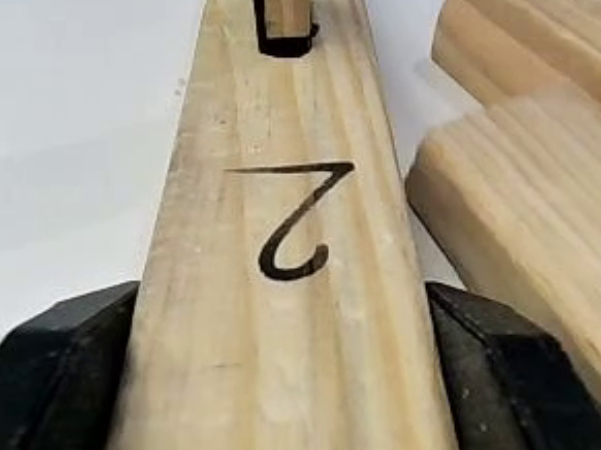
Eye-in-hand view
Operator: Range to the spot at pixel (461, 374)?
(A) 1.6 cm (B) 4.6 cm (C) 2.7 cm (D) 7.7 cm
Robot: D
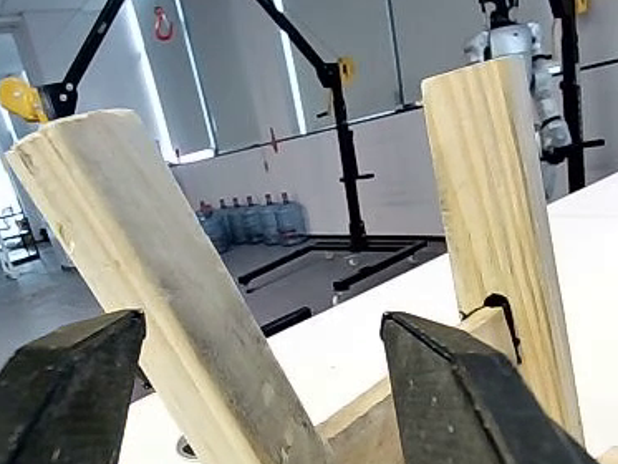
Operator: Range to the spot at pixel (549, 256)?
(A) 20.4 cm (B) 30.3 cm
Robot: A
